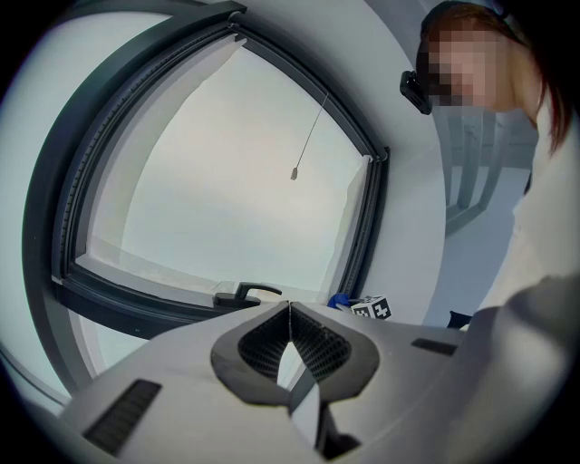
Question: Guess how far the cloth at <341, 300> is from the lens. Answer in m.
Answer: 0.438 m

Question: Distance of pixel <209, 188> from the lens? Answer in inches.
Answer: 10.7 in

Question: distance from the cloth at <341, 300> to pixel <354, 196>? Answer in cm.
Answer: 43.7 cm

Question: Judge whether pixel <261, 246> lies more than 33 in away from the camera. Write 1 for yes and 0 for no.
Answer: 0

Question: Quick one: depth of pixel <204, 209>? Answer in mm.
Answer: 272 mm

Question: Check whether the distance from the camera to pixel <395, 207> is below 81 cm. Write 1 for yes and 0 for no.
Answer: 1

